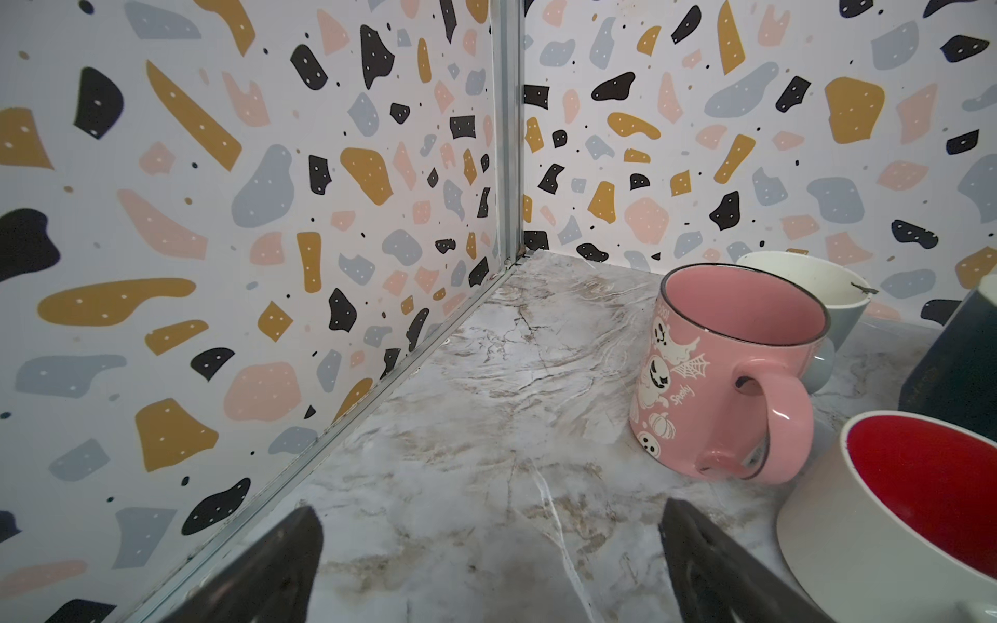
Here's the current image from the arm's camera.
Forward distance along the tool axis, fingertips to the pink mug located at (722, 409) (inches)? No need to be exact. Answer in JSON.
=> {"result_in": 4}
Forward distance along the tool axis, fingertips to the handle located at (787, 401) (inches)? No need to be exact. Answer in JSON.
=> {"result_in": 3}
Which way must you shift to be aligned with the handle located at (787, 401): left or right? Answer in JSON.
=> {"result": "right"}
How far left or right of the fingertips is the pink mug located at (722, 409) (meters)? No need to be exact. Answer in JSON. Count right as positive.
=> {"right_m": 0.14}
